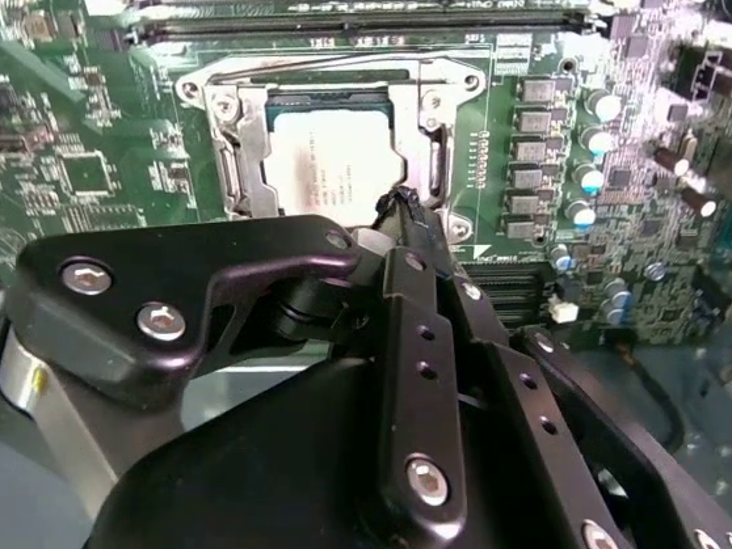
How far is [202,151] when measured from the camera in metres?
0.187

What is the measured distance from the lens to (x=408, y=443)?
0.226ft

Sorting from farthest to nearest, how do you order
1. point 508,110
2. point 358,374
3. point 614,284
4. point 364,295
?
1. point 614,284
2. point 508,110
3. point 364,295
4. point 358,374

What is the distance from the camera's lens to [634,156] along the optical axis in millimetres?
187

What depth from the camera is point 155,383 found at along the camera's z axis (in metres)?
0.071

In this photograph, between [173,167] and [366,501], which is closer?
[366,501]

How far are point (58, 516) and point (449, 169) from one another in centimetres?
18.1

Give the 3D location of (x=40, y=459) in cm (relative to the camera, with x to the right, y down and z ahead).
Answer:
(-5.2, 2.9, 8.3)

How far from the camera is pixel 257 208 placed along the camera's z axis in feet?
0.633

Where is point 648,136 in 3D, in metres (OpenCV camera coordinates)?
(0.102, -0.050, 0.183)

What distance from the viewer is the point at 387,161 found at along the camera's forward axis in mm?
181

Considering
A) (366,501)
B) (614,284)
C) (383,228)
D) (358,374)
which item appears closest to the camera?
(366,501)

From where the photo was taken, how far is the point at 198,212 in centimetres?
20.1

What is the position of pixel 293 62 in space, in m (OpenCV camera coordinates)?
(-0.024, -0.070, 0.168)

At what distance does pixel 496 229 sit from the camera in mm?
204

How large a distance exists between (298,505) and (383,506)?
11mm

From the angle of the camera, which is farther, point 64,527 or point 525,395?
point 64,527

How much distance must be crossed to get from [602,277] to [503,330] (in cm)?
12.0

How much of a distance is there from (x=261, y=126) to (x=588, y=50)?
11.1 centimetres

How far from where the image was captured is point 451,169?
19.0cm

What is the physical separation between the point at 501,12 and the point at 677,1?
0.056m

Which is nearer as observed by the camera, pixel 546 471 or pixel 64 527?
pixel 546 471

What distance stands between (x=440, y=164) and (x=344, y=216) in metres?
0.040
